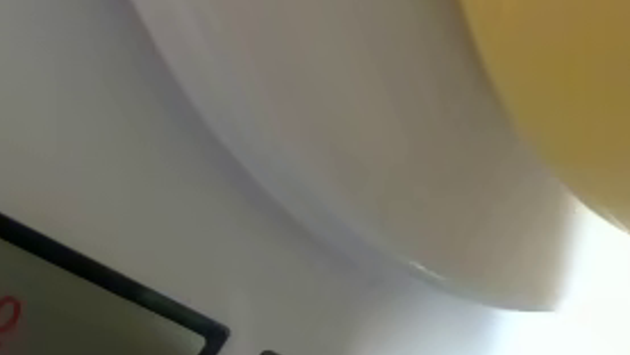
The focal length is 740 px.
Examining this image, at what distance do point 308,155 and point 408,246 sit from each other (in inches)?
0.69

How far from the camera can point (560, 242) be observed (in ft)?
0.307

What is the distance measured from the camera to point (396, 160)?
76 millimetres

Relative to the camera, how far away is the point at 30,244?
0.068 meters

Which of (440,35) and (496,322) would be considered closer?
(440,35)

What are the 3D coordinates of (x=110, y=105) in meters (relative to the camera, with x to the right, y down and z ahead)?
(-0.019, -0.007, 0.069)

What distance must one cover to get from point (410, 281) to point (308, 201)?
2.5cm

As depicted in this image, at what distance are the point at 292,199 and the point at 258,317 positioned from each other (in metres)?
0.016

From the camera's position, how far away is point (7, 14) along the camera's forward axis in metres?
0.063

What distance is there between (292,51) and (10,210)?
0.097ft

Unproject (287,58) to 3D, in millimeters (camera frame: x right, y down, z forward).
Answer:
(-3, -10, 67)

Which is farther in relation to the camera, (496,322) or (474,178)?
(496,322)

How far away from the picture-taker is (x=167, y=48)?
0.223ft

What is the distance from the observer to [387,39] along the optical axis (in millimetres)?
72

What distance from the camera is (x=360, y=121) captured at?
0.073 meters

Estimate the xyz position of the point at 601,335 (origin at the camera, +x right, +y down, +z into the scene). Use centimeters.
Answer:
(4.5, 2.5, 12.1)

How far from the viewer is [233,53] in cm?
6.5

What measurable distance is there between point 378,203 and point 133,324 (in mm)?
29

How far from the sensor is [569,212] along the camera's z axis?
3.65 inches
